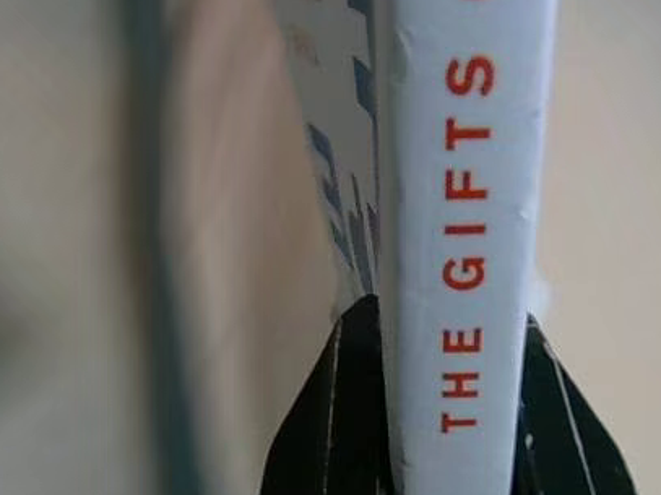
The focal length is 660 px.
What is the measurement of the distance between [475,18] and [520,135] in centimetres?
1.1

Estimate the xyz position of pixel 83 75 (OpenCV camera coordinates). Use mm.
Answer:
(-315, -222, 871)

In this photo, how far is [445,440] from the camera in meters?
0.064

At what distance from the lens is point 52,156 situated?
869 mm

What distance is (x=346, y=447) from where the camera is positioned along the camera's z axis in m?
0.068

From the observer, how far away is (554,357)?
0.077 m

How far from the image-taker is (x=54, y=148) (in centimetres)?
87.0

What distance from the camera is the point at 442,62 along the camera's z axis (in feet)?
0.183

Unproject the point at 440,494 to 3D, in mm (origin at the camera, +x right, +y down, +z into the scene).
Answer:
(11, 25, 66)

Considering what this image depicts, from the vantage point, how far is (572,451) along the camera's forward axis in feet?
0.220

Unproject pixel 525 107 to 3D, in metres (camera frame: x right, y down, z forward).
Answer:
(0.017, -0.012, 0.056)

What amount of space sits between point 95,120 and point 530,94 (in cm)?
87.9

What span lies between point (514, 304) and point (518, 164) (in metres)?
0.013

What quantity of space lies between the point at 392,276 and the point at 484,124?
1.6 cm

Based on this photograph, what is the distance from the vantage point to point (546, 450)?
0.067 m

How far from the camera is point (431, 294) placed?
0.060 m
